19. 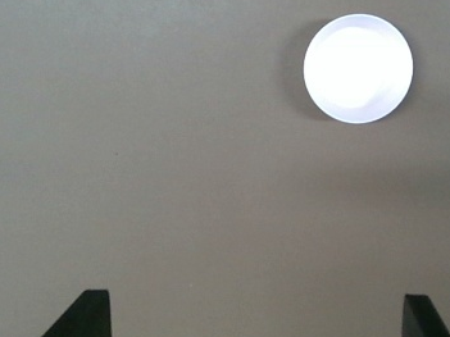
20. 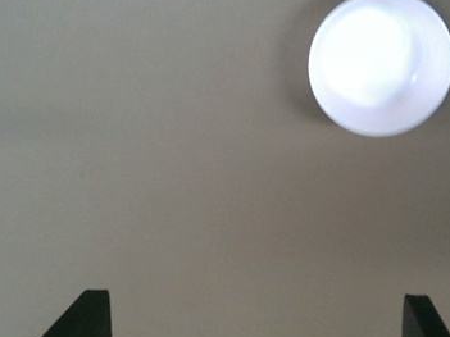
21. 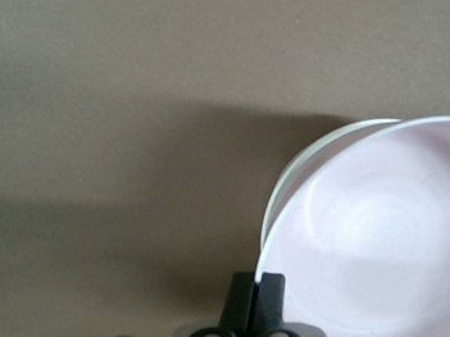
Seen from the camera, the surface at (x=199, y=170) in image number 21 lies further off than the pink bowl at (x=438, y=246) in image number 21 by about 5.5 cm.
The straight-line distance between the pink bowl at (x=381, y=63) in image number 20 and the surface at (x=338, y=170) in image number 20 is 11.2 cm.
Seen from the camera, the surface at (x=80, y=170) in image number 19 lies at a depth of 63.8 cm.
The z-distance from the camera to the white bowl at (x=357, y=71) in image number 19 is 55.9 cm.
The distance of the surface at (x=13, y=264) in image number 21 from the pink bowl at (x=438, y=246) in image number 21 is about 20.2 cm.
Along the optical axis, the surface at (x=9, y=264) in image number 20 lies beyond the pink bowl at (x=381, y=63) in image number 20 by 14.2 cm.
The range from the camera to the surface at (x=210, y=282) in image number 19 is 64.8 cm.
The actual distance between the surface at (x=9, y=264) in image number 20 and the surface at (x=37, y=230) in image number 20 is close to 5.5 cm.
